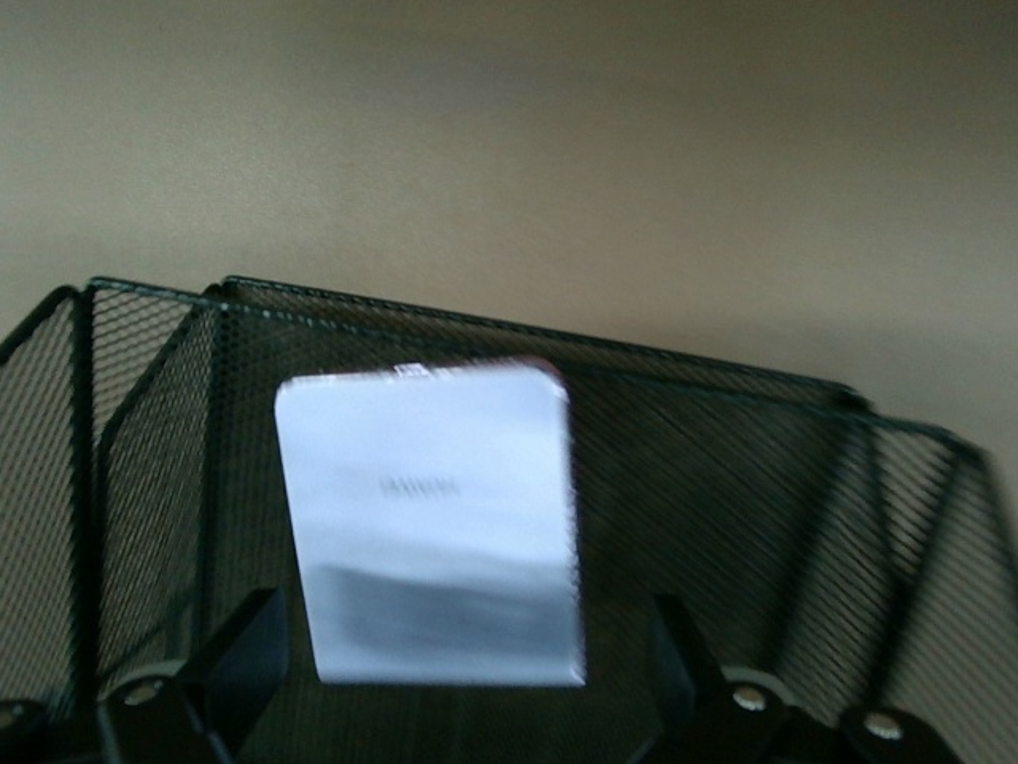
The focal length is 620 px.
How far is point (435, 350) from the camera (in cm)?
23.3
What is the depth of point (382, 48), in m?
0.219
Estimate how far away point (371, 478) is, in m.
0.154
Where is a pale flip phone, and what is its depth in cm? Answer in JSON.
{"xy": [425, 522], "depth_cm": 15.5}
